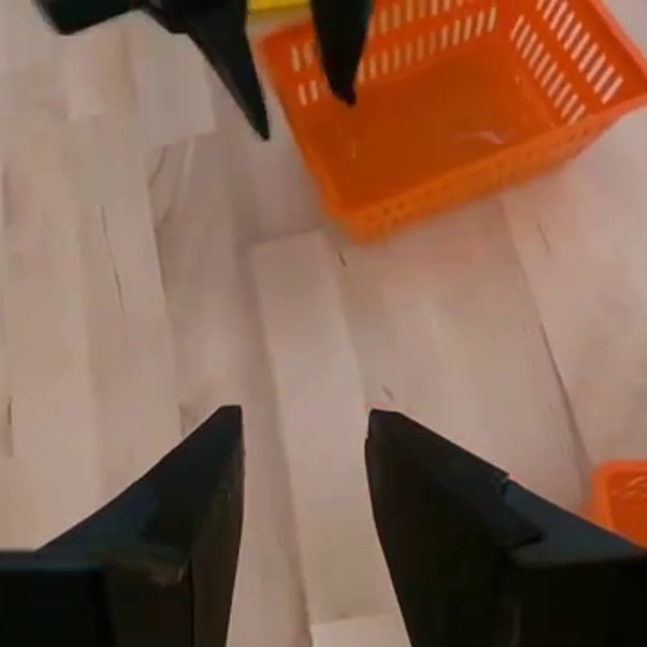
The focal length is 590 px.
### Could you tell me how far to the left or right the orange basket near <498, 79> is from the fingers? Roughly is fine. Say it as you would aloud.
Thirteen centimetres to the right

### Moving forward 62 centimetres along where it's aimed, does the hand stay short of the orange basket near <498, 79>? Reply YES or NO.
NO

